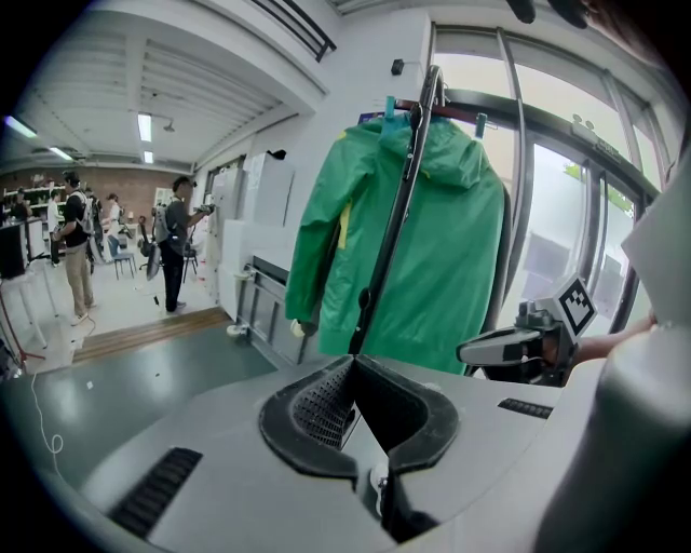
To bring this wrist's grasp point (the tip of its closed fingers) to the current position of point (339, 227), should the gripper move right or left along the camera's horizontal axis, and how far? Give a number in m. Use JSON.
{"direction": "left", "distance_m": 0.029}

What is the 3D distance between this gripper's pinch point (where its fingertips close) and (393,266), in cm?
28.3

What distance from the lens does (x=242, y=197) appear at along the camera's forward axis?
1.515 meters

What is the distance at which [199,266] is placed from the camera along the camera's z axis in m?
2.485

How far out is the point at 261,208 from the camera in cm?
143.5

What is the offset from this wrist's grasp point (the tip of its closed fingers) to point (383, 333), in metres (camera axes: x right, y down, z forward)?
(0.079, 0.091, 0.280)

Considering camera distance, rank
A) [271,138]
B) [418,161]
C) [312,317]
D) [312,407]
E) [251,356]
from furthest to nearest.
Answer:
[271,138] → [251,356] → [312,317] → [418,161] → [312,407]

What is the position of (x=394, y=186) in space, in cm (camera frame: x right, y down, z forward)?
(11.1, -21.7, 35.9)

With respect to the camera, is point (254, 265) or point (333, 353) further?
point (254, 265)

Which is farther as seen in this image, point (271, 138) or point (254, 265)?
point (271, 138)

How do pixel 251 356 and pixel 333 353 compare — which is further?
pixel 251 356

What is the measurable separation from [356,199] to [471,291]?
33.8 cm

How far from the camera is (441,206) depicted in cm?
32.4

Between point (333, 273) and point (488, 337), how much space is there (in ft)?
1.048

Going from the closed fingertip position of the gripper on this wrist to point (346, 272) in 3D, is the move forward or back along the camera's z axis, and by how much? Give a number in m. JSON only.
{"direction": "forward", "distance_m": 0.266}

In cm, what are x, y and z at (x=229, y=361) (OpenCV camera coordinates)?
(-95.1, 68.5, 104.0)

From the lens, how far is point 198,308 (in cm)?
168.4

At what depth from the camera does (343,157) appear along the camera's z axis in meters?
0.340

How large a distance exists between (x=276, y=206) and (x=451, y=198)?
1.682 m

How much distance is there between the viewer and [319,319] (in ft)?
1.664

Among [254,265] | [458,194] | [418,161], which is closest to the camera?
[418,161]

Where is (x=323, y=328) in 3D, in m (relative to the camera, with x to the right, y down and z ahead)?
(-0.065, 0.138, 0.405)

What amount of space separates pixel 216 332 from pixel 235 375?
1.944 ft

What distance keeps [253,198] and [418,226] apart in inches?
64.51

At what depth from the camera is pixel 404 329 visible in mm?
380

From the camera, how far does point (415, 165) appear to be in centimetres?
21.4

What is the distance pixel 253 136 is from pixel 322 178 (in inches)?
123.60
